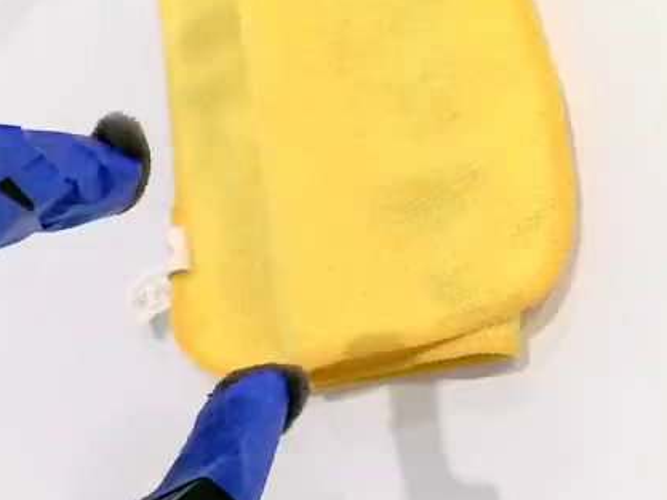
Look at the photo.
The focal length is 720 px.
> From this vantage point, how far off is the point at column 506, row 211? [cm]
20.4 cm
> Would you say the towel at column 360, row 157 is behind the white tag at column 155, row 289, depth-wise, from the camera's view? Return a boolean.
false
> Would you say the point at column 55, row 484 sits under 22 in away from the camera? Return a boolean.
true
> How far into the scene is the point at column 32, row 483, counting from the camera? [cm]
34.2 cm
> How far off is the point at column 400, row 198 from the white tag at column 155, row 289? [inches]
4.9 in
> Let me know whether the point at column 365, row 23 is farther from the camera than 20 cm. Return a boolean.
true
